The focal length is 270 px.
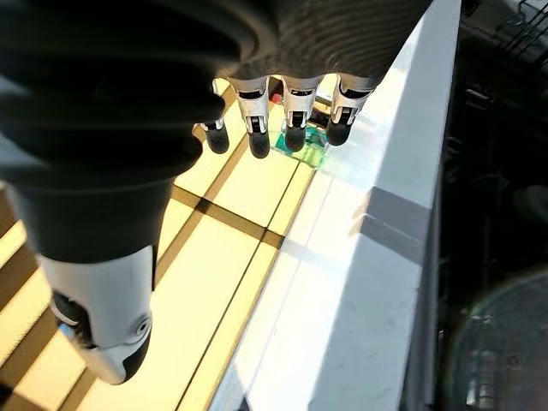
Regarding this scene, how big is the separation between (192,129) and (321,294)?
12.6cm

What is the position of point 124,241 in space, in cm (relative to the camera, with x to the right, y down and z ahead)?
(-3.2, 0.5, 6.3)

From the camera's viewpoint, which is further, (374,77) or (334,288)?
(334,288)

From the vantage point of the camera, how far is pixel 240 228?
0.723m

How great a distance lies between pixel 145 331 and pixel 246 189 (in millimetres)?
678

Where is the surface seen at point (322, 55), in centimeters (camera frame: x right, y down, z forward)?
(1.8, -4.7, 7.9)

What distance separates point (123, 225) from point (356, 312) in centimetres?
11.2

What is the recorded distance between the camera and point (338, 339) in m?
0.123

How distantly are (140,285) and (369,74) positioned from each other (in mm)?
97

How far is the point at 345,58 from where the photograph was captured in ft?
0.268

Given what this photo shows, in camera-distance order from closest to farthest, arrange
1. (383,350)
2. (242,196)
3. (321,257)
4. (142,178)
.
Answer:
(142,178)
(383,350)
(321,257)
(242,196)

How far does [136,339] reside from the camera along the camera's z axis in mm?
80

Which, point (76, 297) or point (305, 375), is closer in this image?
point (76, 297)

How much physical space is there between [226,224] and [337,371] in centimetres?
62.2

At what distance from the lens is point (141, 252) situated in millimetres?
68

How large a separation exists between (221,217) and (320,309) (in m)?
0.600

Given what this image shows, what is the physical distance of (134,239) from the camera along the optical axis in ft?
0.211

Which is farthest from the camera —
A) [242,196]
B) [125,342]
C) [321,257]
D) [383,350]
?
[242,196]

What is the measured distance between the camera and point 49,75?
43 millimetres

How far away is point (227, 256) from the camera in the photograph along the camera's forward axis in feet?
2.303

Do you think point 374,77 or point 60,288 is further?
point 374,77

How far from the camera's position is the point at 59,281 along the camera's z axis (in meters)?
0.064

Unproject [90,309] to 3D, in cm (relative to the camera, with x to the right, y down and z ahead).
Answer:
(-4.3, 2.3, 6.9)
